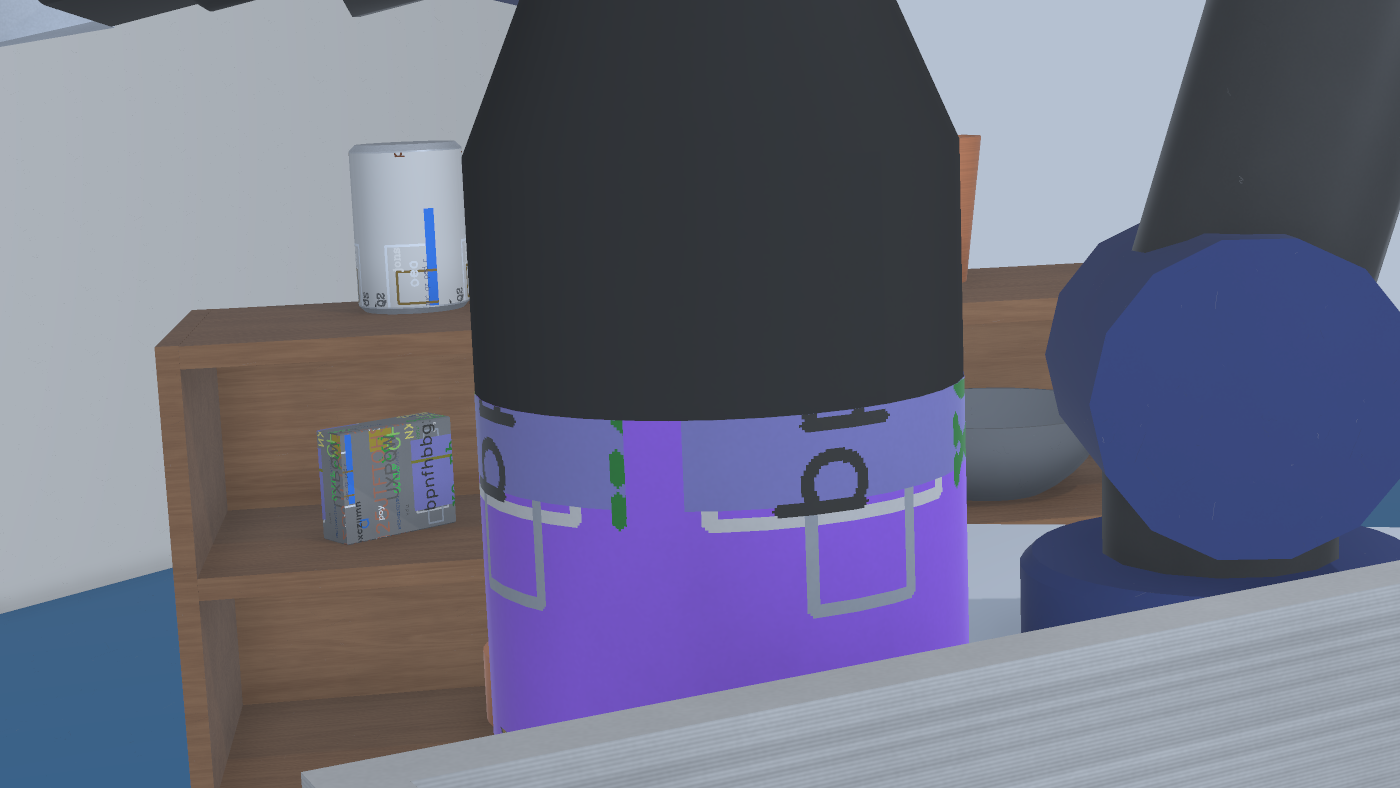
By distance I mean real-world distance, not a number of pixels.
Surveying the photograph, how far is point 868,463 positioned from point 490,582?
63 millimetres

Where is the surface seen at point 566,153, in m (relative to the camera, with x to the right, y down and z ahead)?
(-0.018, -0.033, 0.274)

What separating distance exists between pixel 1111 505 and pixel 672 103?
41.3 centimetres

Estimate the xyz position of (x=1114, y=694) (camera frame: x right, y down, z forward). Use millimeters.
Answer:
(56, 40, 268)

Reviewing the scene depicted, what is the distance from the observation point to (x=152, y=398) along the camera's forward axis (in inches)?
144.03

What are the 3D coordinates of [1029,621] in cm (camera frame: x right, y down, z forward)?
(10.8, 7.5, 65.6)

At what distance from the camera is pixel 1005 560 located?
2.625 feet

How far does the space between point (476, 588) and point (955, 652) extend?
1188 millimetres

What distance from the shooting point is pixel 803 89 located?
27.3cm

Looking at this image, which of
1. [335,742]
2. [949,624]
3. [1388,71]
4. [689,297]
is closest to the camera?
[689,297]

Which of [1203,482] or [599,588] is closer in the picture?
[599,588]

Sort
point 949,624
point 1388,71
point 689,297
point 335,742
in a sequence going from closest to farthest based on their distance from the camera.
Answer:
point 689,297 < point 949,624 < point 1388,71 < point 335,742

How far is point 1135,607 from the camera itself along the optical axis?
24.06 inches

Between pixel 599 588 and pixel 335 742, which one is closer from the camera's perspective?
pixel 599 588

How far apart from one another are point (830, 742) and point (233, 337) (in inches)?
39.98

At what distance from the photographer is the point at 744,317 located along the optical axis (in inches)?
10.71

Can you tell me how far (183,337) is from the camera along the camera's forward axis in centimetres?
122.1

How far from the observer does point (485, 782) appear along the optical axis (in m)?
0.228

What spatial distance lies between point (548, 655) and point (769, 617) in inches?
1.36

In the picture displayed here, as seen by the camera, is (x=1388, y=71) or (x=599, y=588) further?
(x=1388, y=71)

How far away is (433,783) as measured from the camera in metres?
0.225

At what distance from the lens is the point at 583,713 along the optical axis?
0.288 meters

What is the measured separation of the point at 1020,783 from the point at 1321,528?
372 mm
